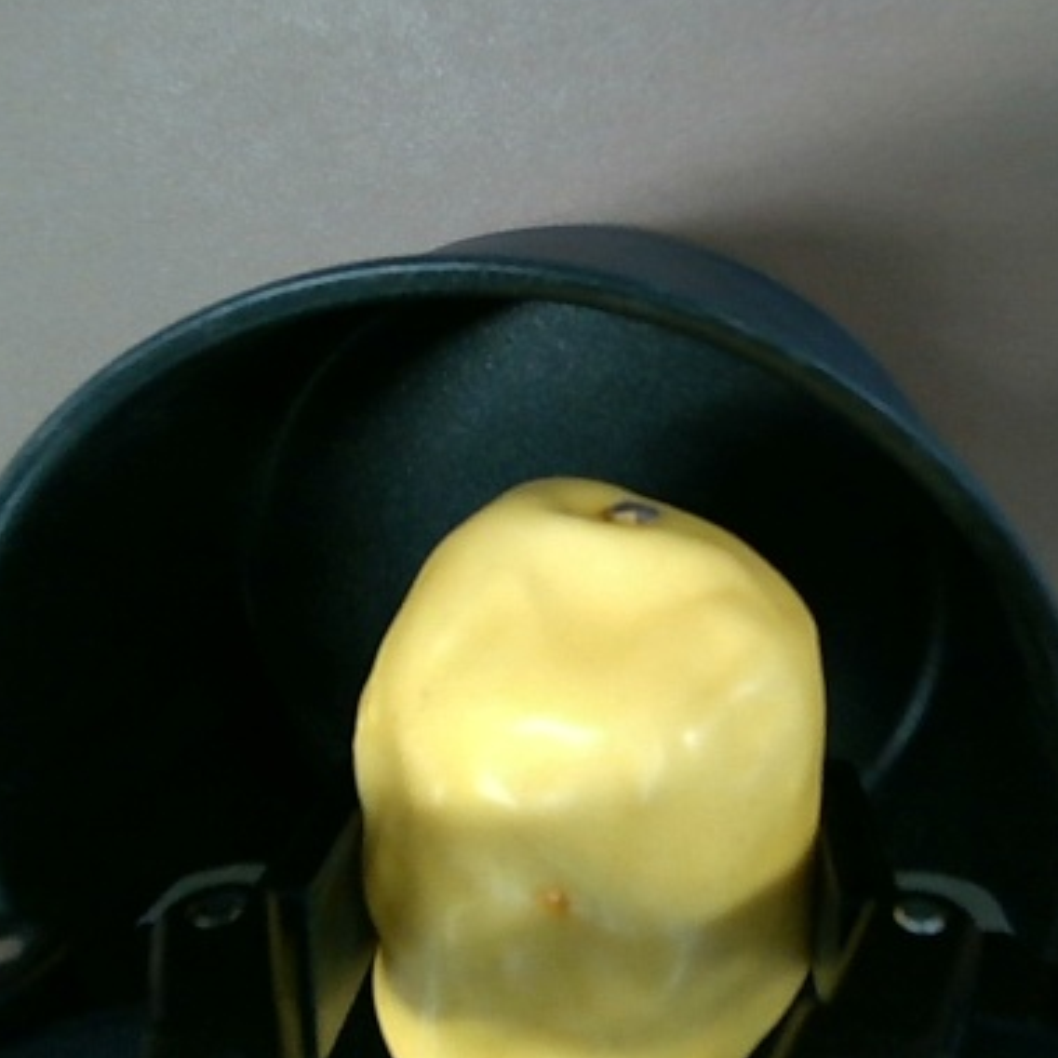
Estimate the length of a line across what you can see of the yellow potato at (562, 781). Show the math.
True span: about 5.7 cm
Opposite edges: (358, 781), (819, 781)
Apparent span = 819 - 358 = 461 px
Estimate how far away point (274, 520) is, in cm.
22.8
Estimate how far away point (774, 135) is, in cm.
20.5
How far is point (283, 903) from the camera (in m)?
0.12
